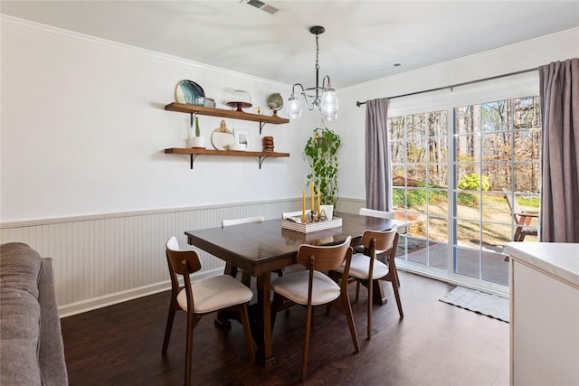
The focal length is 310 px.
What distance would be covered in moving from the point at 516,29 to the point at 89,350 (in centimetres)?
426

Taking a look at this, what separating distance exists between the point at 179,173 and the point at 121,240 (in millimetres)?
899

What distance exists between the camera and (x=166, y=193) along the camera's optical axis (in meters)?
3.34

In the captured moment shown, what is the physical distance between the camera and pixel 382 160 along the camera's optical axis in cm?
396

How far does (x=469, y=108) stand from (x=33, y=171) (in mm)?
4245

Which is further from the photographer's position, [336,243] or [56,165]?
[56,165]

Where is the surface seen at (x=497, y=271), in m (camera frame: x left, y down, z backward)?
(-2.21, 0.84, -3.29)

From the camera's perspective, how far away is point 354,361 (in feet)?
6.79

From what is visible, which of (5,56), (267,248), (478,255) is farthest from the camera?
(478,255)

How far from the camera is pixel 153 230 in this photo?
128 inches

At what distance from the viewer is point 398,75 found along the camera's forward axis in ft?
12.8

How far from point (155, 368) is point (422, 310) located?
7.32ft

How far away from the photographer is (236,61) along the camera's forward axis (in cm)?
345

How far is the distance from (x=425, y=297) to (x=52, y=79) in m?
3.97

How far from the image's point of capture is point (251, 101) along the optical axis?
3.99 metres

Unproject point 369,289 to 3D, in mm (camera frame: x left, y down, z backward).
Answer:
(-617, 746, -2387)

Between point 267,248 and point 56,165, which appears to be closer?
point 267,248

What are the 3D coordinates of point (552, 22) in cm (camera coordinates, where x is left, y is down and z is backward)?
(-216, -141, -255)

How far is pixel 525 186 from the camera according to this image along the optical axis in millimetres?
3037

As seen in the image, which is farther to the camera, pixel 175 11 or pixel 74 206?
pixel 74 206

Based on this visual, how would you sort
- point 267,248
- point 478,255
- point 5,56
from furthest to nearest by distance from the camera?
1. point 478,255
2. point 5,56
3. point 267,248

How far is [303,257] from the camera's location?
1894 millimetres

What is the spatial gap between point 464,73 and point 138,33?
3.29m
